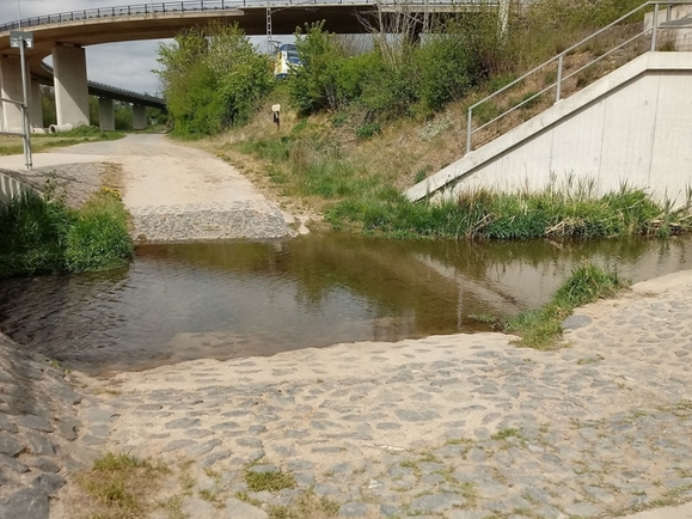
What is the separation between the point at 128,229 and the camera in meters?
15.7

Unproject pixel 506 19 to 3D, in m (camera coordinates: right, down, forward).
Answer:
(4.59, -6.87, 20.52)

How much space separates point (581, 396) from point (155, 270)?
8.91 m

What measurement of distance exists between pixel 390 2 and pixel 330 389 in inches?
909

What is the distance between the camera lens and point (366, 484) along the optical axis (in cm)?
459

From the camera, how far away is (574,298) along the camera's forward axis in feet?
31.1

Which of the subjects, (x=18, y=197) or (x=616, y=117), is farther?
(x=616, y=117)

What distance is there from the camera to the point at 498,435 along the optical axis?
535 cm

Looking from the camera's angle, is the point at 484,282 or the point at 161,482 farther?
the point at 484,282

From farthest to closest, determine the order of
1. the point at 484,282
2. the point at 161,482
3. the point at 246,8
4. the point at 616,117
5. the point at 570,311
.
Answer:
1. the point at 246,8
2. the point at 616,117
3. the point at 484,282
4. the point at 570,311
5. the point at 161,482

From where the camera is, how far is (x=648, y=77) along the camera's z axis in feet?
54.6

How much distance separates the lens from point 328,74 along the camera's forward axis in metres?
29.4

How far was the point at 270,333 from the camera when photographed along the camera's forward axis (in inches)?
367

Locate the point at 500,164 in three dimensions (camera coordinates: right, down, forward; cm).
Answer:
(370, -228, 1705)

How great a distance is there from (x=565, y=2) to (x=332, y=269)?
612 inches

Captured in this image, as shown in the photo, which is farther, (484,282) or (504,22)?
(504,22)

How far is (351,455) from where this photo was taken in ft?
16.5

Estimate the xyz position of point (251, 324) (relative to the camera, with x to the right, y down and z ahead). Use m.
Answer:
(-1.31, 0.91, 9.72)

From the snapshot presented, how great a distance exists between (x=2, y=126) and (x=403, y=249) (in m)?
52.8

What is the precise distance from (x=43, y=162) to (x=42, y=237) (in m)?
7.79

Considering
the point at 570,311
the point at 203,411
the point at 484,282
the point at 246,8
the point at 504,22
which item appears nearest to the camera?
the point at 203,411

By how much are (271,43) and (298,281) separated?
3821 centimetres

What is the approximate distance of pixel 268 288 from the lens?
11.8 m
